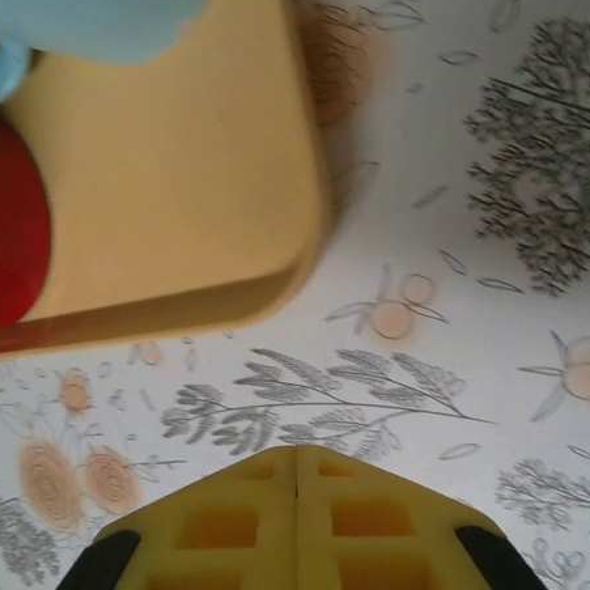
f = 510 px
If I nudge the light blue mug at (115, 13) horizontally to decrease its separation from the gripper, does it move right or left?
right
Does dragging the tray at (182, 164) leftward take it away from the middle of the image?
yes
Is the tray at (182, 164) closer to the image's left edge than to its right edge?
yes
